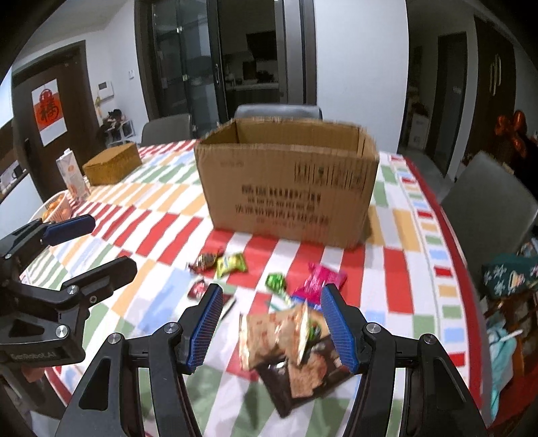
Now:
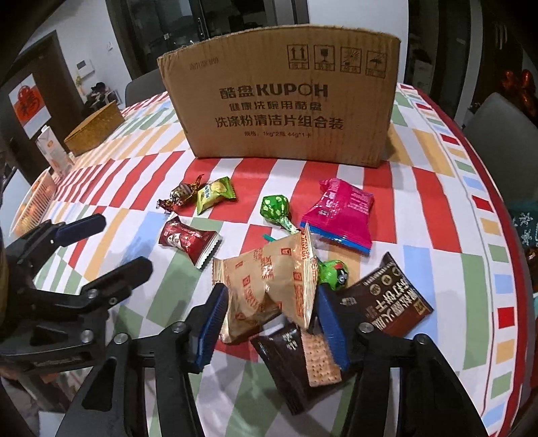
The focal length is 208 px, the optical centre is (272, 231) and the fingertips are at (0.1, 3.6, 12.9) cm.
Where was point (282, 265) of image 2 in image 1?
[288, 327]
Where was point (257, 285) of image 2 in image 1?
[271, 337]
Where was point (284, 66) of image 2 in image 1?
[291, 178]
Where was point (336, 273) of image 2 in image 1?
[312, 328]
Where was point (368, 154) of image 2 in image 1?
[347, 241]
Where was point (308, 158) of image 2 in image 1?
[302, 241]
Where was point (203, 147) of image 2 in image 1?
[221, 222]
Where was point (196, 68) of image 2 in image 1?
[225, 166]
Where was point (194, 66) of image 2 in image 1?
[223, 164]
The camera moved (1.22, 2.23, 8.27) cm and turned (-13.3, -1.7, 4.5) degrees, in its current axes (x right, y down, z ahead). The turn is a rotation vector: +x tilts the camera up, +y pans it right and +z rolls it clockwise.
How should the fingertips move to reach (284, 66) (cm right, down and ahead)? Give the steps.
Match in image 1: (291, 178)
Lens distortion: too large to triangulate
Estimated depth ≈ 13.4 cm
Right of the camera ≈ 1.0 cm
Down from the camera ≈ -13.9 cm
From the fingertips = (right, down, depth) - fingertips = (1.0, -13.9, 13.4) - (0.1, 3.6, 12.9) = (0.9, -17.5, 0.5) cm
Between the fingers? no
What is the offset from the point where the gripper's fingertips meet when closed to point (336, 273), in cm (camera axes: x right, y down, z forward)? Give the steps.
Match in image 1: (312, 328)
Lens distortion: too large to triangulate
Estimated depth ≈ 12.9 cm
Right of the camera ≈ 4.2 cm
Down from the camera ≈ 2.7 cm
From the fingertips = (right, down, depth) - fingertips = (4.2, 2.7, 12.9) - (0.1, 3.6, 12.9) = (4.1, -0.9, 0.0) cm
Between the fingers? maybe
